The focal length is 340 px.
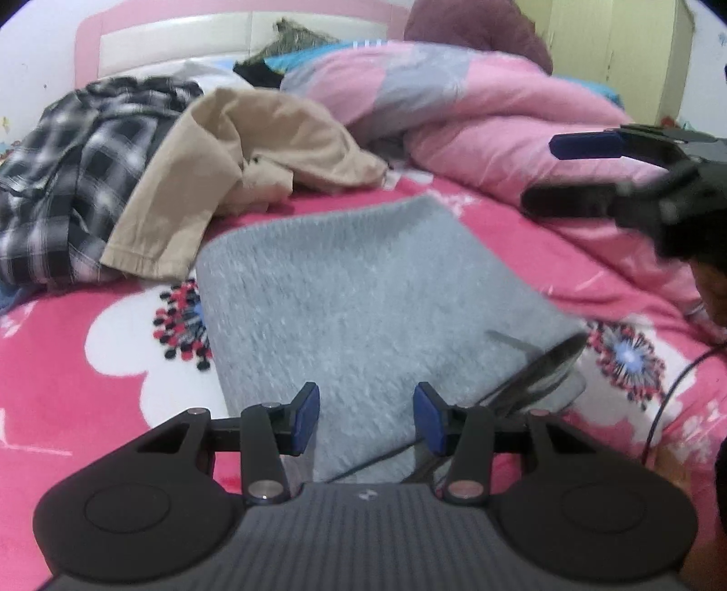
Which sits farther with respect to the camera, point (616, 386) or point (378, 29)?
point (378, 29)

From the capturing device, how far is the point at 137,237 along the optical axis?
0.786ft

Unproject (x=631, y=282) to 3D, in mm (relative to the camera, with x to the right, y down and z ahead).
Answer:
(371, -40, 365)

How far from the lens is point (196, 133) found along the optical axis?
258mm

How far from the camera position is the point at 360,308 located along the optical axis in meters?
0.203

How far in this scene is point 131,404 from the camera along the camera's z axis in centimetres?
18.0

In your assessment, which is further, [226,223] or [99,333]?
[226,223]

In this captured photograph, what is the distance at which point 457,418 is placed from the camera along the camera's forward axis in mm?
100

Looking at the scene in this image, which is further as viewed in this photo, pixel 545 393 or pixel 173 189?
pixel 173 189

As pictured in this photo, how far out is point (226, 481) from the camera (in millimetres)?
160

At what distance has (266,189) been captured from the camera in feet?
1.114

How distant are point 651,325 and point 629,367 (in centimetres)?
11.4

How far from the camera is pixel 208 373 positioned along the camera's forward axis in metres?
0.211

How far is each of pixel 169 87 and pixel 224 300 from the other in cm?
32.1

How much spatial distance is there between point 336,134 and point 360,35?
3.314 feet

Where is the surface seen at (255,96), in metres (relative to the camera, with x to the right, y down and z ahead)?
(-0.121, -0.237, 0.306)

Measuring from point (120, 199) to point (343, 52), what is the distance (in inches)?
18.40

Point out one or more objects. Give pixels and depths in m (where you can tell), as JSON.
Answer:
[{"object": "black-and-white plaid shirt", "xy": [77, 181]}, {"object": "beige garment", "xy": [236, 172], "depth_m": 0.308}, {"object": "headboard", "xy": [181, 36]}, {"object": "folded grey garment", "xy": [363, 291], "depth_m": 0.213}, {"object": "pink flowered bedspread", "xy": [82, 387], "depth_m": 0.178}, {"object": "pink quilt", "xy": [477, 127], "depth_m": 0.439}]
